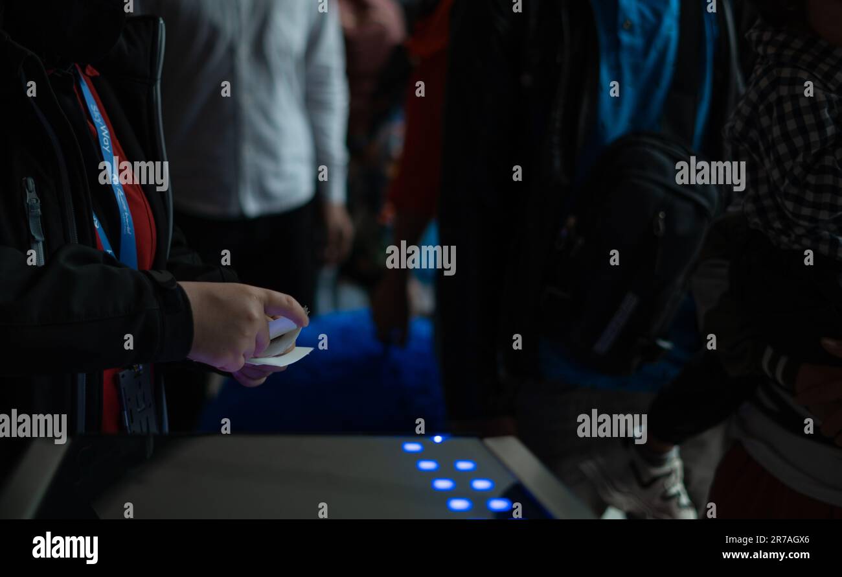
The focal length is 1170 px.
[request] what's the real distance the white sneaker at 640,483 to the zipper pull at 34,209
Answer in a sentence.
[reply] The distance separating the white sneaker at 640,483 and the zipper pull at 34,209 is roughly 1.18 m.
[request] Range to the zipper pull at 34,209? Answer in a sentence.
[reply] Looking through the camera, the zipper pull at 34,209 is about 1.57 m away.
[request] Say how far the lanyard at 116,186 is from pixel 381,486. Answer in a sentence.
[reply] Measured in 3D, the distance from the lanyard at 116,186 to pixel 381,486 is 0.61 m.
[request] What's the straight distance from pixel 580,218 over to pixel 603,452? Answer in a sentence.
[reply] Taking depth into account, pixel 580,218 and pixel 603,452 are 0.49 m apart.
[request] What depth does the camera see pixel 518,490 at? Tell me briefly.
[reply] In camera coordinates, pixel 518,490 has a depth of 1.85 m.
